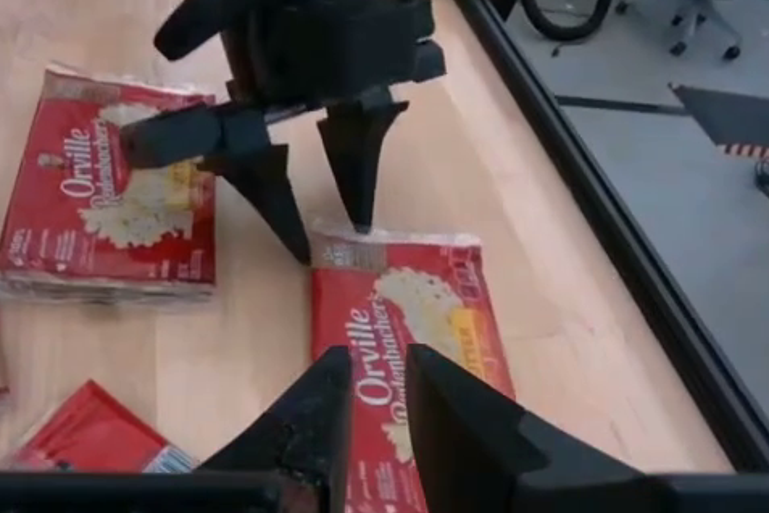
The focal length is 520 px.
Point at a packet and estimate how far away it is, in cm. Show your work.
Location: (108, 225)
Opposite edges: (16, 179), (214, 217)
Size in the image = sqrt((214 - 16)^2 + (217 - 179)^2) = 202 px
Actual size ≈ 10.5 cm
Distance from the camera = focal length * actual size / size in the image = 520 * 10.5 / 202 = 27.0 cm
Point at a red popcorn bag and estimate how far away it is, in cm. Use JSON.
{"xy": [91, 439], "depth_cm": 21.5}
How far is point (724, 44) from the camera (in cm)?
280.9
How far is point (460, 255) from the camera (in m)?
0.32
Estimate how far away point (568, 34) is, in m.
2.45
